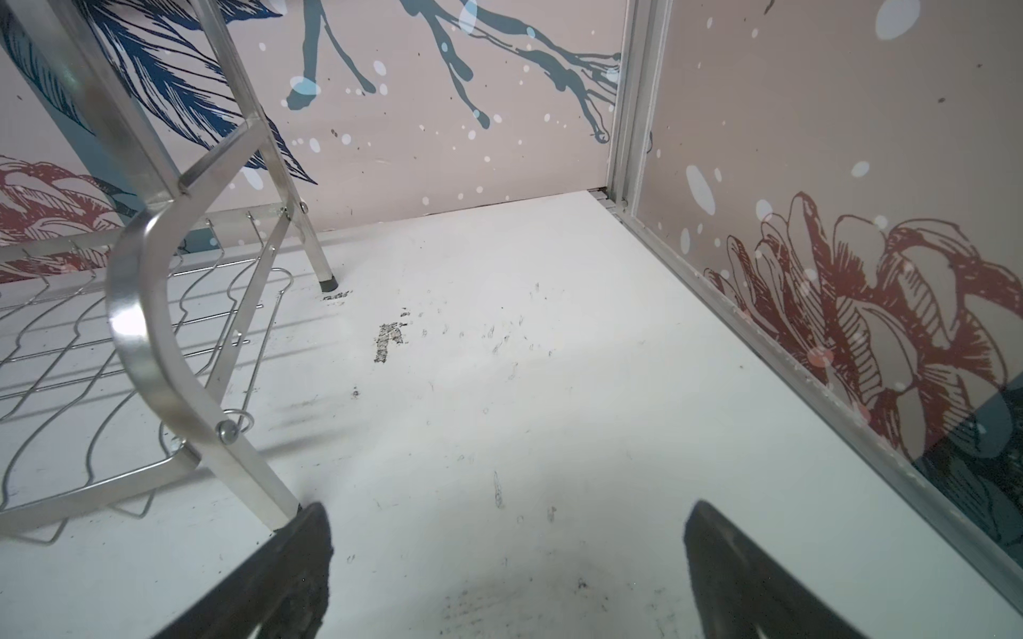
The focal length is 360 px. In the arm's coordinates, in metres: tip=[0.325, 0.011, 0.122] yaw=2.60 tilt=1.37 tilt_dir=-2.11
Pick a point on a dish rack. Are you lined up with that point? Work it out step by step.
Dish rack: at (168, 358)
Where the gripper would land if lowered vertically: (512, 638)
Gap right in the picture: about -0.124 m
Gap up in the picture: about 0.053 m
Picture right, in the arm's axes = (cos(yaw), sin(yaw)) = (cos(2.60), sin(2.60)) = (-0.857, 0.516)
Picture up, in the arm's axes = (-sin(yaw), cos(yaw)) = (-0.516, -0.857)
Move = gap right * picture right + gap up * picture up = -0.124 * (-0.857, 0.516) + 0.053 * (-0.516, -0.857) = (0.079, -0.109) m
New position = tip + move = (0.325, 0.011) + (0.079, -0.109) = (0.404, -0.098) m
Length of the move = sqrt(0.079^2 + (-0.109)^2) = 0.135 m
Lined up (within 0.02 m)? 0.135 >= 0.02, so no
